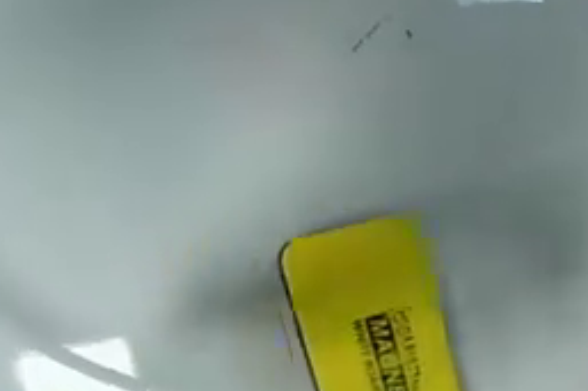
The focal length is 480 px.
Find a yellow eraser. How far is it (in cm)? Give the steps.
Location: (362, 280)
Endpoints: (317, 383), (448, 350)
Span in pixels = sqrt((448 - 317)**2 + (383 - 350)**2) = 135 px
Physical span ~ 4.8 cm
Depth = focal length * physical span / span in pixels = 480 * 4.8 / 135 = 17.1 cm
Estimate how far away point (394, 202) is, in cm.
19.3
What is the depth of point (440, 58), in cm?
20.3
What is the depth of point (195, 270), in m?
0.18
